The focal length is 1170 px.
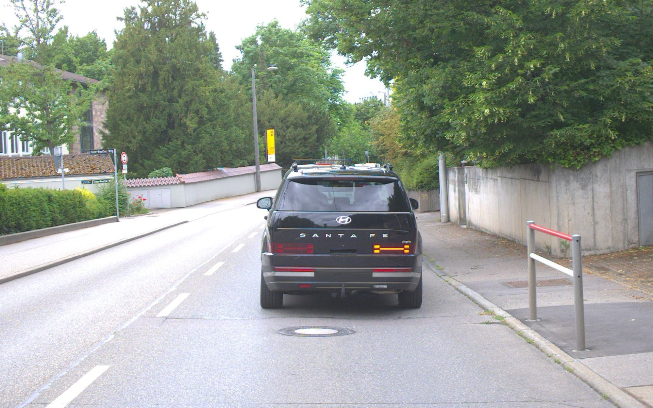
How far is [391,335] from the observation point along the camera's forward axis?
11705 mm

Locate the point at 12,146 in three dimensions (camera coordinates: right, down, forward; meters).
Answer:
(-18.47, -3.13, 69.05)

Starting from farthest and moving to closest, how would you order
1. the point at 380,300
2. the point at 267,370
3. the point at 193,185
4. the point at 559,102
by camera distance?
1. the point at 193,185
2. the point at 559,102
3. the point at 380,300
4. the point at 267,370

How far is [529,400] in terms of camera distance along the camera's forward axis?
825cm

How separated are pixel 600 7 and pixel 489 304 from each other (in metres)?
6.01

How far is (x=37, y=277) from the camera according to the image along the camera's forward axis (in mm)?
21327

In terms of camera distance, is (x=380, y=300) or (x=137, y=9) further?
(x=137, y=9)

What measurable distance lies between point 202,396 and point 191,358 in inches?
74.6

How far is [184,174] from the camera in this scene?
73.1 metres

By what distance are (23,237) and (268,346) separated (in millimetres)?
22402

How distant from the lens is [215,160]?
240 feet

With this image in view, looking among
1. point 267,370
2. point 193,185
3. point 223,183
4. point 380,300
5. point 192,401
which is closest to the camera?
point 192,401

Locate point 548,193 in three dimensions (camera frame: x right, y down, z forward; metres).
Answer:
(3.96, -0.11, 20.60)

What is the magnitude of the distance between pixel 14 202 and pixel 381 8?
52.5ft

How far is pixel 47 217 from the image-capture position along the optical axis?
119 ft

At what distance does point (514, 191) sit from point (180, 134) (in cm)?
5161

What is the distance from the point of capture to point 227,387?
873cm

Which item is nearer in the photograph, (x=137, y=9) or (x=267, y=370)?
(x=267, y=370)

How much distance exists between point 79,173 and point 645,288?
1793 inches

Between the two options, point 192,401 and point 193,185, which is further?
point 193,185

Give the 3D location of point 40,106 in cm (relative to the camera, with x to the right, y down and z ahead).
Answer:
(-1606, -524, 6589)

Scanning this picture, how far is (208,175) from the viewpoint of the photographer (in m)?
70.2

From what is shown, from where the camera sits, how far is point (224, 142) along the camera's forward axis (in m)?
73.4
